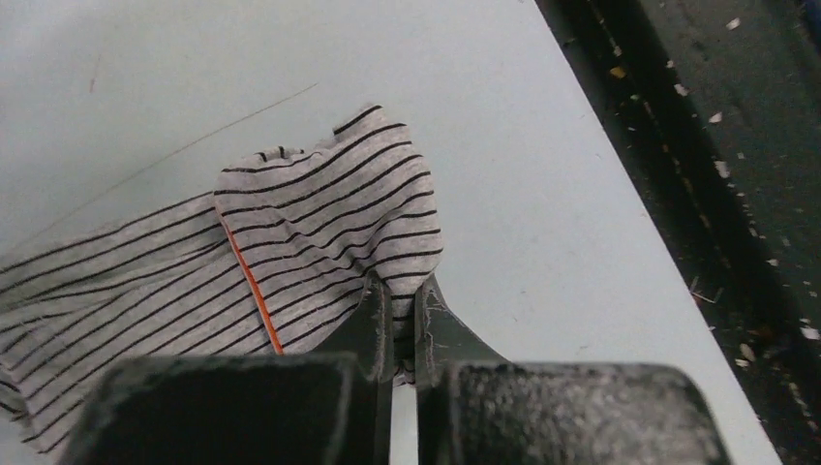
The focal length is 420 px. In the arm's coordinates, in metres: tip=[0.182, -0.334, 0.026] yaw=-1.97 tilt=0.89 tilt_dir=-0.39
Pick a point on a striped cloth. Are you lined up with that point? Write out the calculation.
Striped cloth: at (224, 276)
Spot straight below the gripper: (410, 281)
Error right in the image: about -0.074 m
Error up in the image: about 0.003 m
Image right, in the arm's axes = (cos(yaw), sin(yaw)) = (cos(-1.97), sin(-1.97)) = (-0.389, -0.921)
Image up, in the arm's axes = (-sin(yaw), cos(yaw)) = (0.921, -0.389)
Move = error right * image right + error up * image up = -0.074 * (-0.389, -0.921) + 0.003 * (0.921, -0.389) = (0.032, 0.067) m
New position = tip + move = (0.182, -0.334) + (0.032, 0.067) = (0.214, -0.267) m
Length of the move = sqrt(0.032^2 + 0.067^2) = 0.074 m
Lined up (within 0.02 m)? 0.074 >= 0.02, so no
